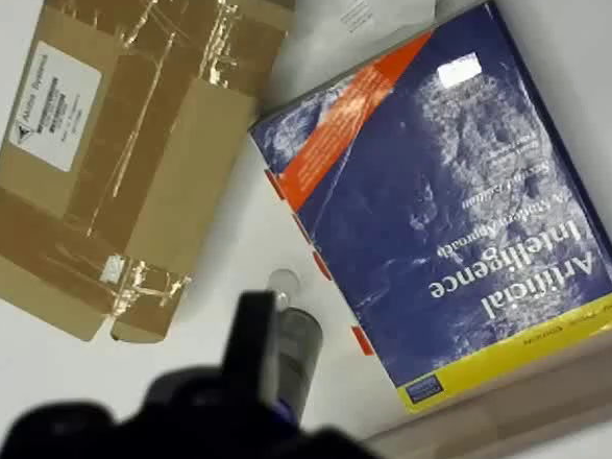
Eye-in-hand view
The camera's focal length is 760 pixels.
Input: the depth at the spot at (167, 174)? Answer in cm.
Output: 51.7 centimeters.
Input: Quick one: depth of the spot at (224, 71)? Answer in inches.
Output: 19.3 inches.
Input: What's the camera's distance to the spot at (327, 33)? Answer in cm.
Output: 52.1 centimeters.
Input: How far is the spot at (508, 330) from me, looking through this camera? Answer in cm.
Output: 52.9 centimeters.
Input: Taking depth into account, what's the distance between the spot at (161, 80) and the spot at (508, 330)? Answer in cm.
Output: 28.9 centimeters.
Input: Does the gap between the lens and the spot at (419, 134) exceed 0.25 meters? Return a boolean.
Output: True
